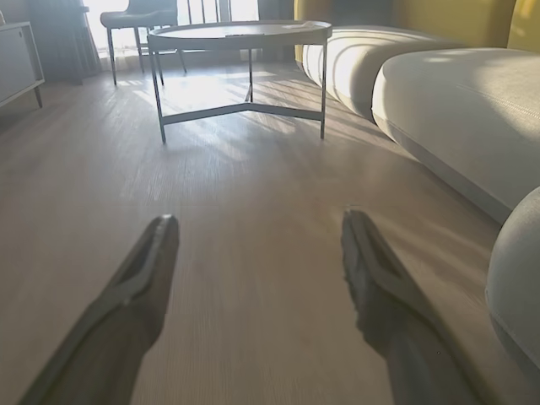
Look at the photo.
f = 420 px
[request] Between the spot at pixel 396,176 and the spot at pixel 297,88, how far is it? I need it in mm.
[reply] Best guess: 1469 mm.
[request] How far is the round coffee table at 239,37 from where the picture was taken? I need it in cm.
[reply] The round coffee table at 239,37 sits about 156.4 cm away.
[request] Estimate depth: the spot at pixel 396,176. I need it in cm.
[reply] I'd estimate 145.4 cm.
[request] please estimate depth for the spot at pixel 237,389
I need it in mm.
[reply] 725 mm.
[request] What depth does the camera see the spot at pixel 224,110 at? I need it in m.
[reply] I'd say 1.965 m.
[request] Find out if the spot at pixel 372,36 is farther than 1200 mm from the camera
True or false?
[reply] true
